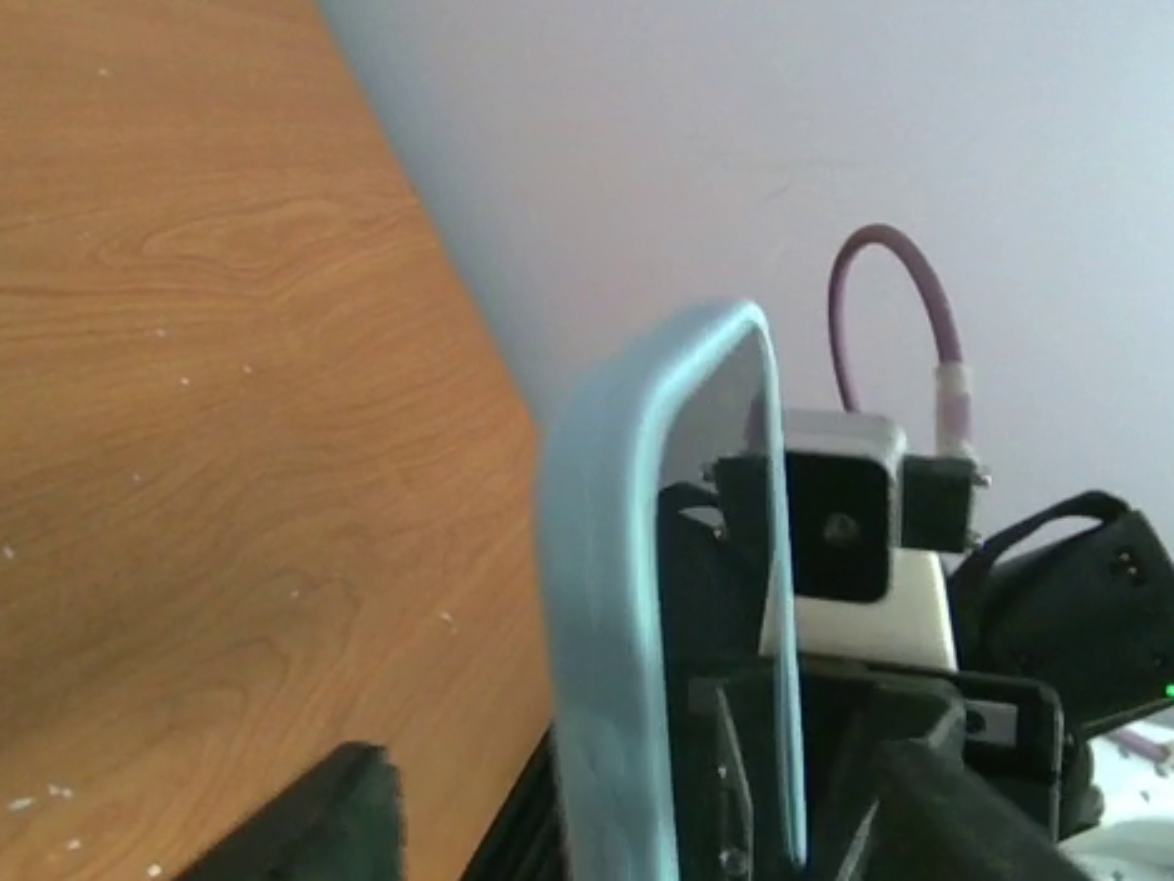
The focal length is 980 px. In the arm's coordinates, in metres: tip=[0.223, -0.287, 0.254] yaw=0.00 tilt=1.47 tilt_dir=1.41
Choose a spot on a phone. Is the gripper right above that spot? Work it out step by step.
Phone: at (597, 484)
Spot straight below the gripper: (634, 801)
Offset right in the picture ≈ -0.029 m
Offset up in the picture ≈ 0.009 m
Picture right, in the arm's axes = (cos(yaw), sin(yaw)) = (cos(0.00), sin(0.00)) = (1.000, 0.000)
Picture up, in the arm's axes = (-sin(yaw), cos(yaw)) = (0.000, 1.000)
Move = offset right * picture right + offset up * picture up = -0.029 * (1.000, 0.000) + 0.009 * (0.000, 1.000) = (-0.029, 0.009) m
Target = tip + move = (0.223, -0.287) + (-0.029, 0.009) = (0.194, -0.278) m
Distance to move = sqrt((-0.029)^2 + 0.009^2) = 0.030 m
Lined up (within 0.02 m)? 0.030 >= 0.02, so no
